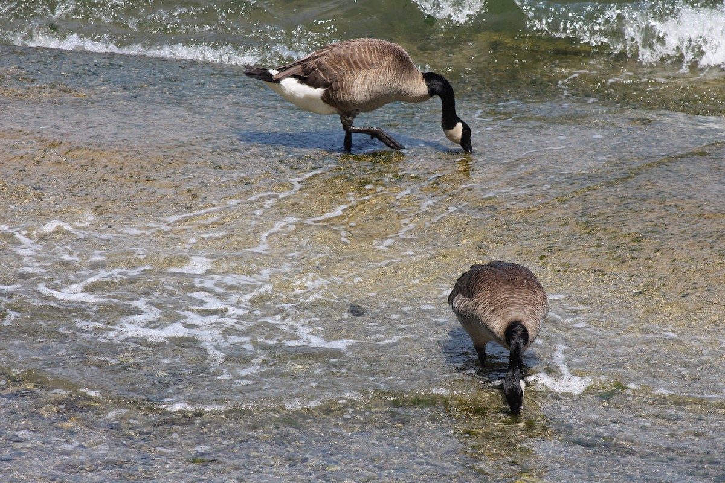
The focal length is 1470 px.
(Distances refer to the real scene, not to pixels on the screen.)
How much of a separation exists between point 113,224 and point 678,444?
6607 mm

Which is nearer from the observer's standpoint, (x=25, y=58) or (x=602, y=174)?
(x=602, y=174)

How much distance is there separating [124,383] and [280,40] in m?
19.0

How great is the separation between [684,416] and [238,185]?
24.0 feet

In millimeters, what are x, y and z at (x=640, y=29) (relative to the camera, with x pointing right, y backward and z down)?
(4806, -25453, -3666)

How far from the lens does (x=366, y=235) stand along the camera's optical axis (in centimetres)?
1261

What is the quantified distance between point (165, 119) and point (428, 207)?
5.01 metres

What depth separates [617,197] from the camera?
12.9 meters

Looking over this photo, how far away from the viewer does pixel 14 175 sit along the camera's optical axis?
14.1 meters

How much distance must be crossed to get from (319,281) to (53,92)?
30.4 feet

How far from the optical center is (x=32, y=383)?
7934mm

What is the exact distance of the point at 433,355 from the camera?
909 cm

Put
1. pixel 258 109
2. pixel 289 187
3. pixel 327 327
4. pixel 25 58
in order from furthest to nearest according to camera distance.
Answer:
pixel 25 58 > pixel 258 109 > pixel 289 187 > pixel 327 327

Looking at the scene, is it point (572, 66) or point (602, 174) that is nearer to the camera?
point (602, 174)

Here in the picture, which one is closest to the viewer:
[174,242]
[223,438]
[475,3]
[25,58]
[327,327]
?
[223,438]

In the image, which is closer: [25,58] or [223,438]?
[223,438]

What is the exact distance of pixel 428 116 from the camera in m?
19.7

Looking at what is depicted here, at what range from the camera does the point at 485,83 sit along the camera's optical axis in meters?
22.3

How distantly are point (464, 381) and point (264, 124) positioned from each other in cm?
989

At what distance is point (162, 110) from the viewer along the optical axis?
18.2 metres

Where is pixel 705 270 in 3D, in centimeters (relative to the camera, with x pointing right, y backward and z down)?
(247, -1058, 21)

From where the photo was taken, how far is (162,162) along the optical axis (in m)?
14.8

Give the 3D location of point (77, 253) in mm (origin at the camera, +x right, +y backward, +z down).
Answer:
(-2210, -11383, 96)
